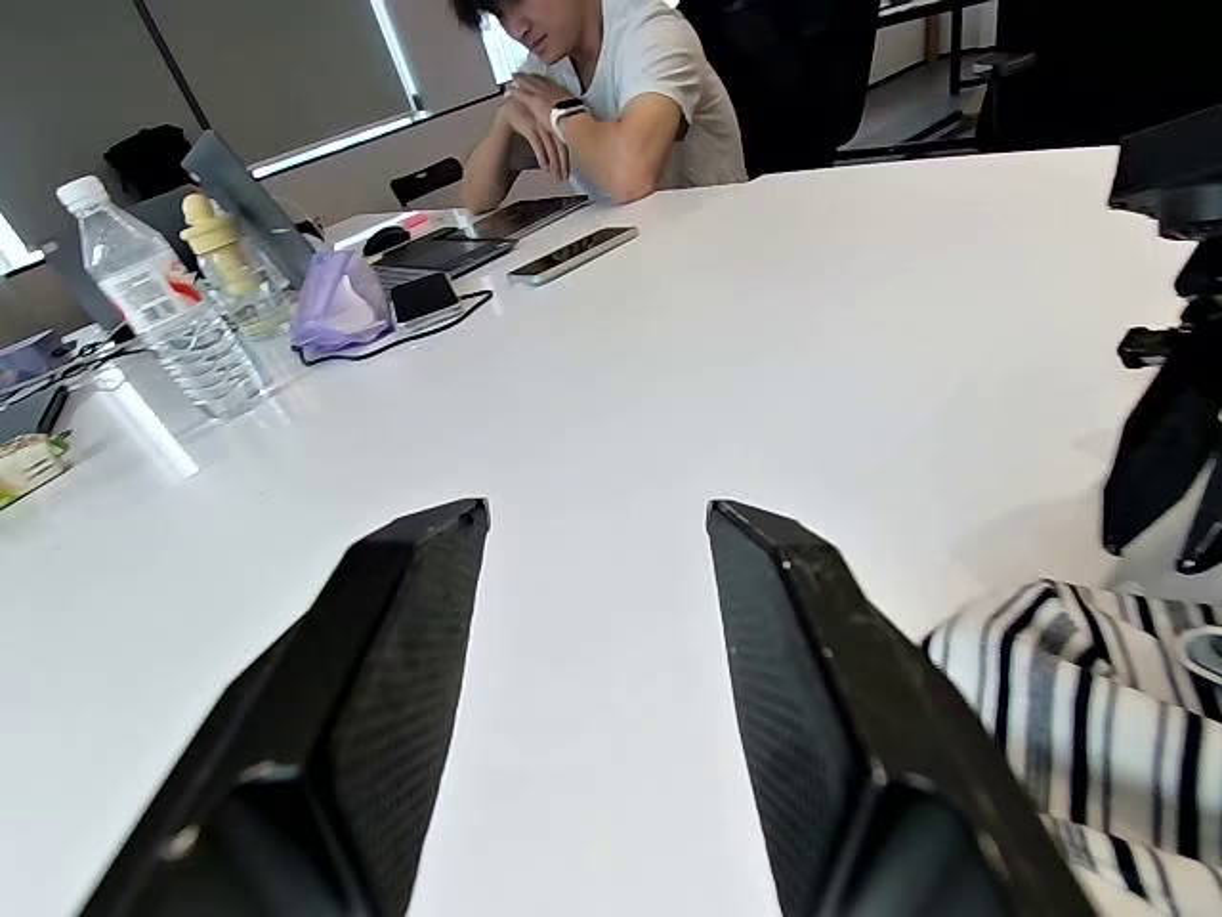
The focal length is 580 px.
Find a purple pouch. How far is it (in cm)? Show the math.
Location: (344, 306)
Endpoints: (343, 249), (343, 350)
Size in the image = 350 - 249 = 101 px
Physical size ≈ 11.5 cm
Depth = focal length · physical size / size in the image = 580 · 11.5 / 101 = 66.0 cm
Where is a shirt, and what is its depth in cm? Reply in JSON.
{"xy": [1089, 671], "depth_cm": 15.7}
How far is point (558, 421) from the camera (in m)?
0.400
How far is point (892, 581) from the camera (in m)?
0.226
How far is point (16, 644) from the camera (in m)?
0.362
